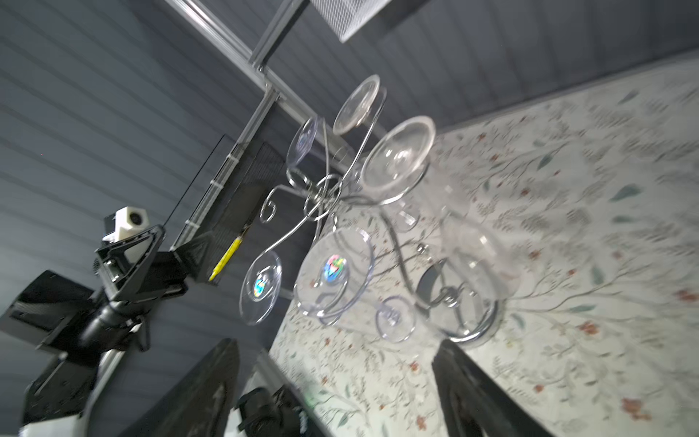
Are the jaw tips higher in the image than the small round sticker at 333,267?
no
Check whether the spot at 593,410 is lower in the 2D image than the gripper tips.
yes
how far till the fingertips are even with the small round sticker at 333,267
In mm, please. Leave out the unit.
93
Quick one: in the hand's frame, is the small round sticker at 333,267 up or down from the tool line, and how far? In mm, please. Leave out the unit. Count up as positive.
-35
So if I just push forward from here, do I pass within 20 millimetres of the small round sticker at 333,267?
no
